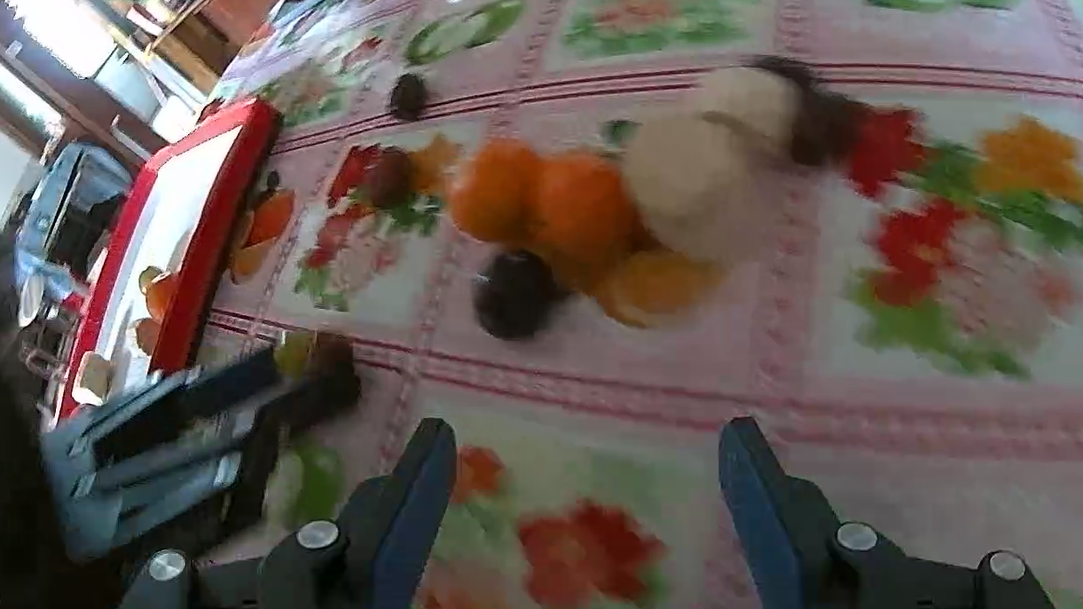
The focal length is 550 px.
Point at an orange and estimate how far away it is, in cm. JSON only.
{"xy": [490, 198], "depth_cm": 17.3}
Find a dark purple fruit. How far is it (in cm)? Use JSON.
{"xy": [514, 295], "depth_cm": 16.3}
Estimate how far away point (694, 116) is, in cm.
15.0
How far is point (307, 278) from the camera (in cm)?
23.9
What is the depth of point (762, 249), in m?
0.156
